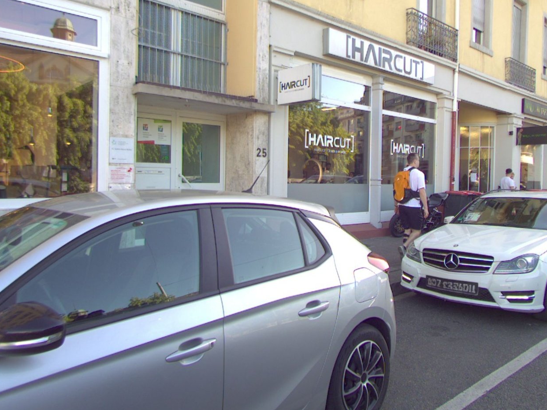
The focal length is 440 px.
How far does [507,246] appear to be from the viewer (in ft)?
16.0

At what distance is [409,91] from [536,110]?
7.60 meters

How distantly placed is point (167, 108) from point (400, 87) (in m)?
6.03

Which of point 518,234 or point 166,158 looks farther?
point 166,158

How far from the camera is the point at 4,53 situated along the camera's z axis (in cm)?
599

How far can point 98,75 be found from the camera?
5.84 m

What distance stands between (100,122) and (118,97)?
422mm

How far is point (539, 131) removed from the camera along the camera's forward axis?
48.2 feet

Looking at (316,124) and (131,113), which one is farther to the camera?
(316,124)

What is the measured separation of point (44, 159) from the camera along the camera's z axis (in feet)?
29.6

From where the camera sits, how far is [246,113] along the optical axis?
25.7 feet

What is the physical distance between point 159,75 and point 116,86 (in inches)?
53.4

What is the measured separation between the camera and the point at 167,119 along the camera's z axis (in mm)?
7480

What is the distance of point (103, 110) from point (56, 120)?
2.92 m

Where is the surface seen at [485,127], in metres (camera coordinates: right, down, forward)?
(8.50, -3.03, 17.37)

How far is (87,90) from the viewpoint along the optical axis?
6.81 metres

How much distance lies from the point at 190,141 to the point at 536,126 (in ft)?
39.6

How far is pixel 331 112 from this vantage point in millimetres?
15866

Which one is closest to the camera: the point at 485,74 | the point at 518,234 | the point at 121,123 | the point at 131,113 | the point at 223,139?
the point at 518,234

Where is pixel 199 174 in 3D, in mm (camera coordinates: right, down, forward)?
(-1546, -625, 9119)

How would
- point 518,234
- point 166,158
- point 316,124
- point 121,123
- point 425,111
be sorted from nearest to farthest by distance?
point 518,234, point 121,123, point 166,158, point 425,111, point 316,124

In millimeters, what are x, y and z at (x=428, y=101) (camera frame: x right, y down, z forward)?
(4176, -2701, 11668)

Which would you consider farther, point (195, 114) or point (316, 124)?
point (316, 124)
